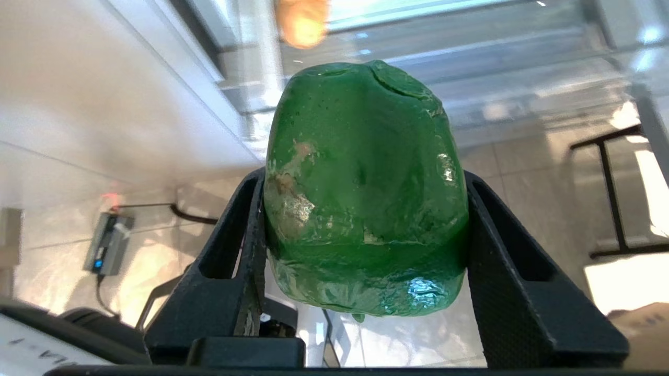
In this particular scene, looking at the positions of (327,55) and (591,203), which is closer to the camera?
(327,55)

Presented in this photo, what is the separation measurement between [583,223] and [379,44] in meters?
1.127

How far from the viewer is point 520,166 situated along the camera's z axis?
1.244 meters

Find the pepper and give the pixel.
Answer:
[366,188]

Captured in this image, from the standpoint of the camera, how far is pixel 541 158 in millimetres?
1238

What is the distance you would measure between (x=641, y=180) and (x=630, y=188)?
1.87 inches

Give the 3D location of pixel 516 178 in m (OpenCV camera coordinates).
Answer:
(0.665, -0.043, 1.243)

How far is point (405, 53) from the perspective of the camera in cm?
54.8

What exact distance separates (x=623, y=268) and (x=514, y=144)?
0.580 meters

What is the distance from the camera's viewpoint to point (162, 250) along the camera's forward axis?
50.25 inches

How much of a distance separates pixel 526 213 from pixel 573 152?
0.929 feet

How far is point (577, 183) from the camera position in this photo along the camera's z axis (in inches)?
48.13

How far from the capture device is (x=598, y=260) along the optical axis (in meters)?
1.205

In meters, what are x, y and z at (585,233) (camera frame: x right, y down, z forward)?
(0.901, 0.158, 1.212)

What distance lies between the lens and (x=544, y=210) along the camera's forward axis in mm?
1229

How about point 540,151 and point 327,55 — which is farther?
point 540,151

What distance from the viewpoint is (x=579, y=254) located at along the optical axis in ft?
3.976
